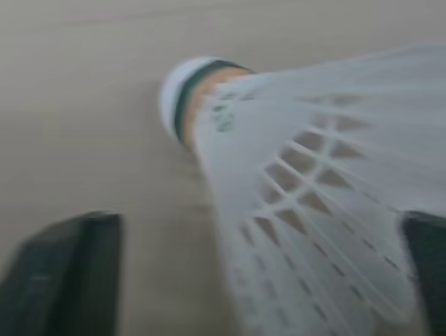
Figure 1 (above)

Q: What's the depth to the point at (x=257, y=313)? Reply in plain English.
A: Close to 4.2 in.
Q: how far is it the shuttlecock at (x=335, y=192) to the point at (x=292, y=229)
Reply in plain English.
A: That's roughly 0.6 in.
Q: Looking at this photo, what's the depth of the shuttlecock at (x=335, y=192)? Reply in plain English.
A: Looks like 4.6 in.
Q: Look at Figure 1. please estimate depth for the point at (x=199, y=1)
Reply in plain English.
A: Somewhere near 7.9 in.
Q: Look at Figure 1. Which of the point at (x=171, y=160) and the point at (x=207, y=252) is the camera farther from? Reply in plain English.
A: The point at (x=171, y=160).
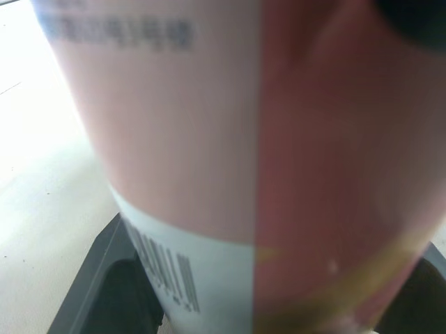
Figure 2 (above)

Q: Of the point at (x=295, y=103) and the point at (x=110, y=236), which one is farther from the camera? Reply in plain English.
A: The point at (x=110, y=236), it's more distant.
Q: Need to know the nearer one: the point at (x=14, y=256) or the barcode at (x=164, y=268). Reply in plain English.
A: The closer one is the barcode at (x=164, y=268).
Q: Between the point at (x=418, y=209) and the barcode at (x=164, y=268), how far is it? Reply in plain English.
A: Estimated: 2.4 in.
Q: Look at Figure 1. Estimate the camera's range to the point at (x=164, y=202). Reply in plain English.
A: The camera is 5.4 in from the point at (x=164, y=202).
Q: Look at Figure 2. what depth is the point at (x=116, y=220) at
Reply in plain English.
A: That's 2.7 in.
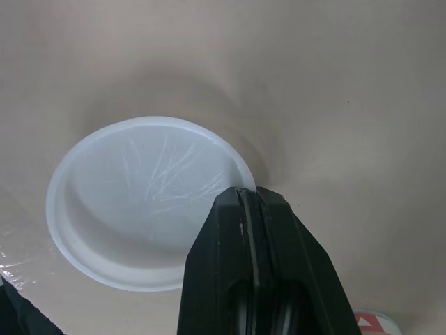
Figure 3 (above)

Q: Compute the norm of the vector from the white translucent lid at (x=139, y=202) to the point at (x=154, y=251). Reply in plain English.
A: Straight line: 0.9 in.
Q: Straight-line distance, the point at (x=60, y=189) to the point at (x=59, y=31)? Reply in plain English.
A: Just about 2.0 in.
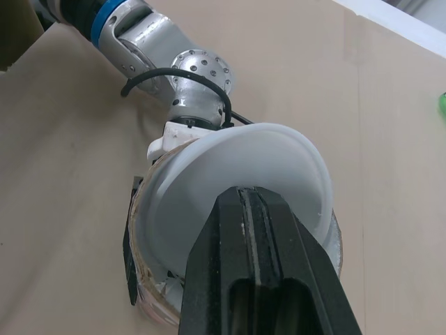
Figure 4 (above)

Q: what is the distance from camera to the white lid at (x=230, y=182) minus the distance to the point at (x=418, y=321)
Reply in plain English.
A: Around -7.1 in, I think.
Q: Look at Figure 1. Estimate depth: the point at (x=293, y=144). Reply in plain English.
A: Its depth is about 5.0 in.
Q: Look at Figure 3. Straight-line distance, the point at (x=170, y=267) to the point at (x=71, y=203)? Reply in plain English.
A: Approximately 1.7 in.
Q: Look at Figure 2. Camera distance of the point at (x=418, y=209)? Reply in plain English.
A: Somewhere near 2.5 in.
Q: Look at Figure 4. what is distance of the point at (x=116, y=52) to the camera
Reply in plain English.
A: It's about 9.3 in away.
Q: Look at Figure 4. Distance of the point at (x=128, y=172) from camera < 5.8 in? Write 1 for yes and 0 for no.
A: 0
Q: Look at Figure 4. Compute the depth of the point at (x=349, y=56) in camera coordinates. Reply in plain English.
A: That's 18.0 in.
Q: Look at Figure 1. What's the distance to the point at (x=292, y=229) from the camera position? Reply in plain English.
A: 4.5 in from the camera.
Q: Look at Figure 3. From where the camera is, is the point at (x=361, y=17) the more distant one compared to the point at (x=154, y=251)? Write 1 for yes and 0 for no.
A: 0
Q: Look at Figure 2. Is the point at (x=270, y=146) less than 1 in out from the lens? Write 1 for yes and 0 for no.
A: 0
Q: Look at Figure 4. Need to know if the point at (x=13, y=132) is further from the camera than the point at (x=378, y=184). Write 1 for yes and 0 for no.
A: 0
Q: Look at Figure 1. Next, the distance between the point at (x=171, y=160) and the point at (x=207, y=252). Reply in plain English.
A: Roughly 1.4 in in a straight line.
